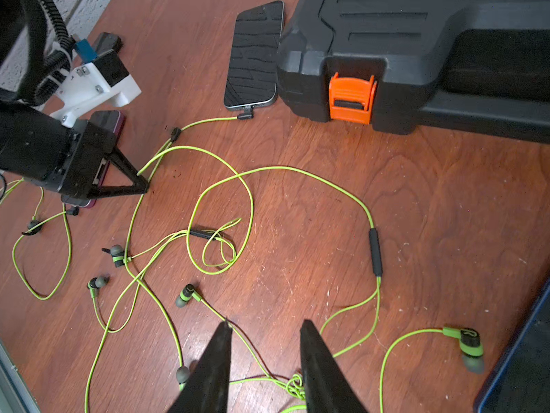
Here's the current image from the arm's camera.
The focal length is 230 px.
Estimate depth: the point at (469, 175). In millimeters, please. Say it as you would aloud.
one hundred ninety-three millimetres
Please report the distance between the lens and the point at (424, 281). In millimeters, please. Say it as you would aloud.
one hundred eighty-four millimetres
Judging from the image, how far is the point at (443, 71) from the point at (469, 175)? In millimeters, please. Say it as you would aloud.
eighty-three millimetres
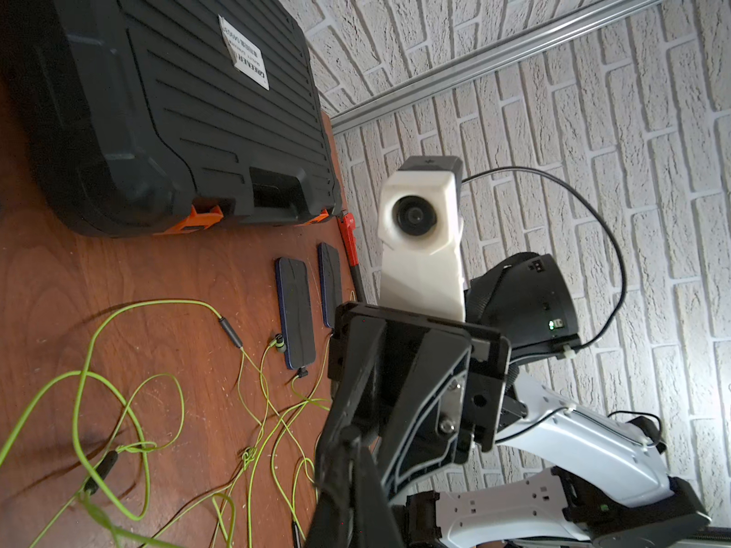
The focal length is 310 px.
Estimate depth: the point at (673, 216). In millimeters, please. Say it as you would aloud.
six hundred twenty-two millimetres
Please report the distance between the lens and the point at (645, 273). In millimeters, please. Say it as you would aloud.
six hundred forty-two millimetres
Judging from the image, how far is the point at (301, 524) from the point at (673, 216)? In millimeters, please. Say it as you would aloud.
eight hundred twenty millimetres
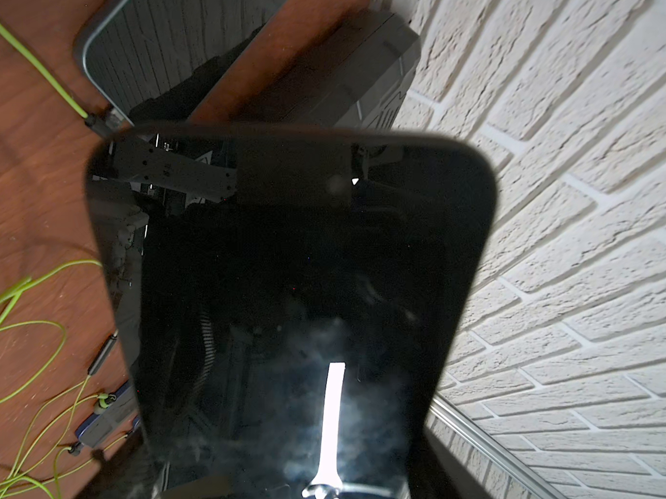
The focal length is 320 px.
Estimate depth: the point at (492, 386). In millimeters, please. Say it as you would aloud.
six hundred ninety millimetres
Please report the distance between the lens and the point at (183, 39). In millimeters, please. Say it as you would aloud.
one hundred sixty-three millimetres
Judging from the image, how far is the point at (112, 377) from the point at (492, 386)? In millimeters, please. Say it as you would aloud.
six hundred sixty-six millimetres
